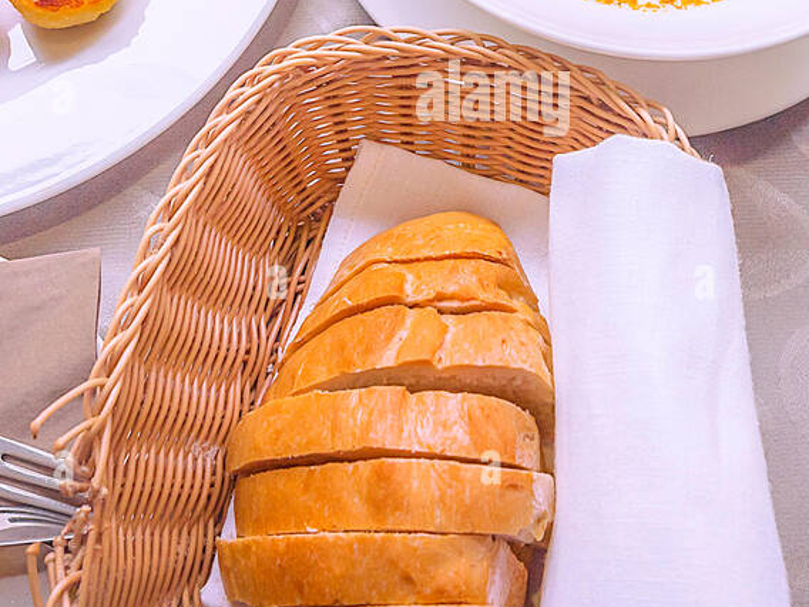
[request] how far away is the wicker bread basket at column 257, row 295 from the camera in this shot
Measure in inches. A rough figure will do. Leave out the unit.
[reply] 19
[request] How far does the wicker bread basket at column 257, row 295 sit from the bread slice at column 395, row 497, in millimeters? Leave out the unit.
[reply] 110
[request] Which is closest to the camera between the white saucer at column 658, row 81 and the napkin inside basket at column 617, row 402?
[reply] napkin inside basket
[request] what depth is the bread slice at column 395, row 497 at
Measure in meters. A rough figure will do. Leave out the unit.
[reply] 0.39
